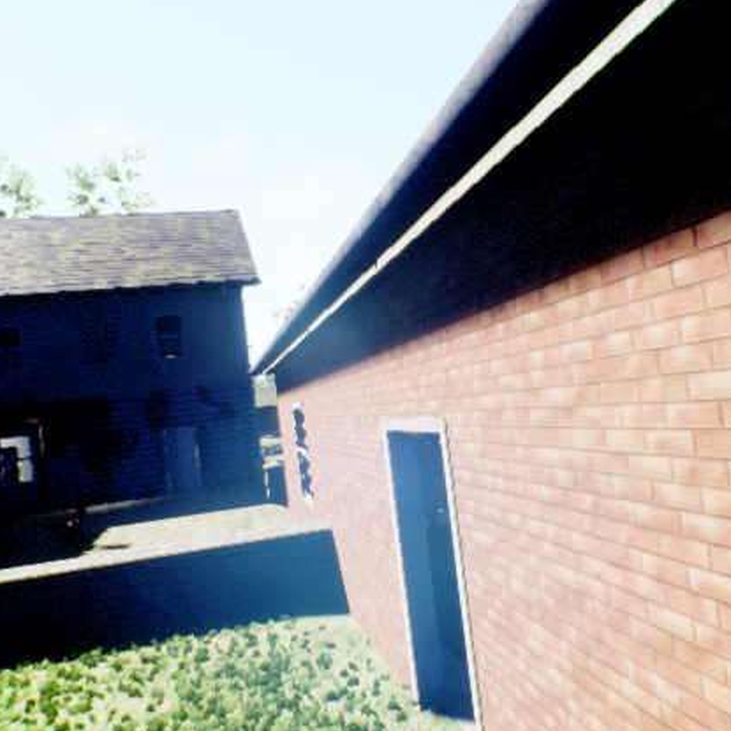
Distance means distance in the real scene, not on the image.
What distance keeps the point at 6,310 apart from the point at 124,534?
980 cm

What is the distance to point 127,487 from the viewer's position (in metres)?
17.8

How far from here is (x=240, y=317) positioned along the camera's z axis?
19.4 m

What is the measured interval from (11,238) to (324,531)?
20.1 meters

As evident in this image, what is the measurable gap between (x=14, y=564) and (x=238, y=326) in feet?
35.2

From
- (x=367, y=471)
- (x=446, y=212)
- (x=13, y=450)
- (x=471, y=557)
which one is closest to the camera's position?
(x=446, y=212)

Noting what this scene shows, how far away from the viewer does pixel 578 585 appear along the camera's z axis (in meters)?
2.21

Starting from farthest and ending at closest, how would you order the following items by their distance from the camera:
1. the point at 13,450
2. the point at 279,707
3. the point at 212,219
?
the point at 212,219
the point at 13,450
the point at 279,707

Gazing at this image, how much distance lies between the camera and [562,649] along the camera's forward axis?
2.34m

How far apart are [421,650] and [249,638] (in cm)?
225

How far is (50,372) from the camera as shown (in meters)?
17.6

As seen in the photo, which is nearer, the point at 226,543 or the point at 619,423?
the point at 619,423

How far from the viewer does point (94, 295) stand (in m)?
17.8

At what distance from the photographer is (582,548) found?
2.16m

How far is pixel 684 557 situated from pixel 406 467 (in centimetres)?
279

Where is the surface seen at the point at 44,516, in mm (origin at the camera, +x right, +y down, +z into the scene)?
(-9632, 4565, 16183)

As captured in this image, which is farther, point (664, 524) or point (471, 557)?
point (471, 557)

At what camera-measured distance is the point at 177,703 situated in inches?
178

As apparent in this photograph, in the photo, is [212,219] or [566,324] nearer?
[566,324]

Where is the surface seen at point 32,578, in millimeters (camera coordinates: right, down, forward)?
(-3736, 2395, 6010)

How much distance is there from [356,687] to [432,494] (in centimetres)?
735

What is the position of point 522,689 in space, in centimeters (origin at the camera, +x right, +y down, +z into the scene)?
(75, 156, 270)

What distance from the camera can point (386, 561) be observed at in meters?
4.74
